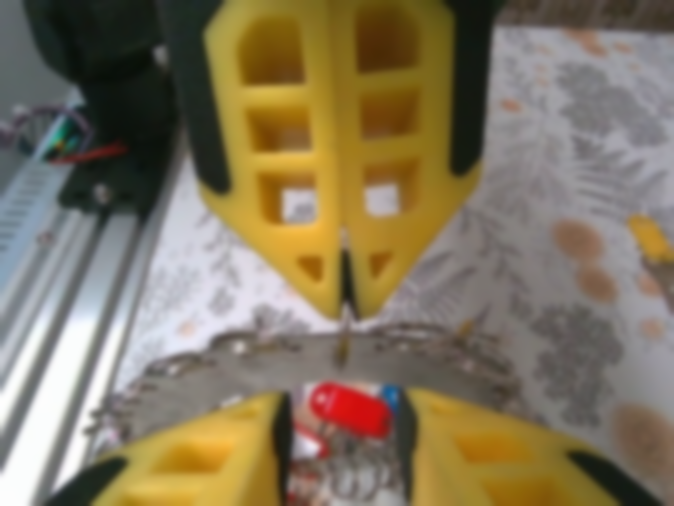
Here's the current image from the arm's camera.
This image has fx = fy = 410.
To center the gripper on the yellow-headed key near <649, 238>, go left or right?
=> Confirmed: right.
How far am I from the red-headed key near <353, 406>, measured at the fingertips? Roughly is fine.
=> Something like 6in.
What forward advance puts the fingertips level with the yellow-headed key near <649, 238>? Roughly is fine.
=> 9in from the fingertips.
